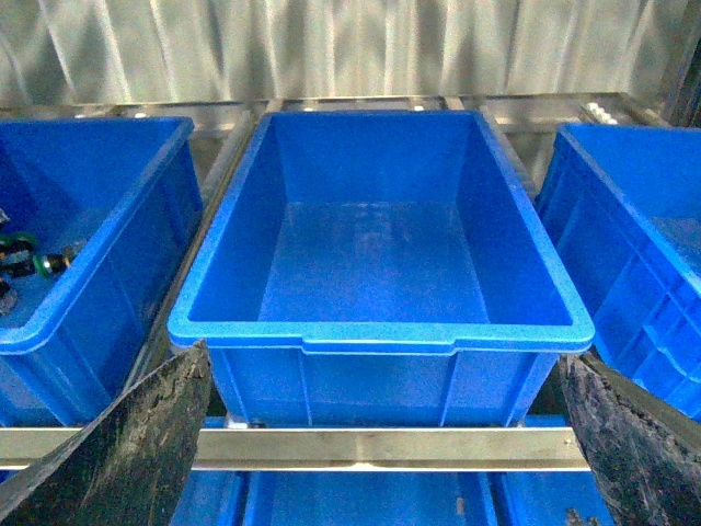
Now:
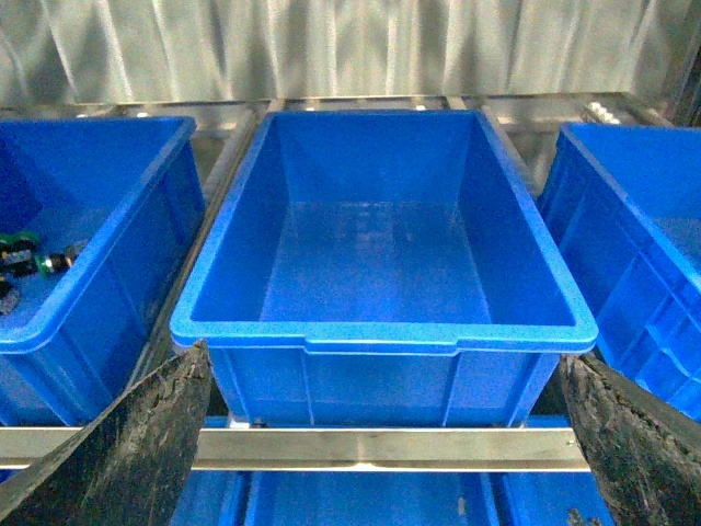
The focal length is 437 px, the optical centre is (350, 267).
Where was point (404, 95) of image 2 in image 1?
[402, 96]
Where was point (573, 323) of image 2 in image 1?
[570, 323]
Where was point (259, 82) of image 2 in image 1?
[257, 83]
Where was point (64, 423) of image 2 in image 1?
[62, 424]
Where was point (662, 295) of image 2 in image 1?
[658, 295]
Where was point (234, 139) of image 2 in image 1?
[233, 140]
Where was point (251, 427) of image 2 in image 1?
[249, 428]
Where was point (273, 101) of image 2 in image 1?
[271, 101]
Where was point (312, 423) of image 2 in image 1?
[310, 423]
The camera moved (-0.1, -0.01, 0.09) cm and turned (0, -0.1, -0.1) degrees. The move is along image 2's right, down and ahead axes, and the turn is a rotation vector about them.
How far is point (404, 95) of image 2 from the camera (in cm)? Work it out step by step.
In image 1: (402, 96)
Lens distortion: small
Without the rotation = (402, 96) rotated by (0, 0.1, 0.1) degrees = (403, 96)
Shift in x = 403 - 404 = -1 px, too small to triangulate
Depth ~ 120.5 cm
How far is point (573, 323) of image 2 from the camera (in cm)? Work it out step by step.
In image 1: (570, 323)
Lens distortion: small
Without the rotation = (570, 323) rotated by (0, 0.1, 0.1) degrees = (571, 323)
Shift in x = 571 - 573 = -2 px, too small to triangulate
Depth ~ 35.7 cm
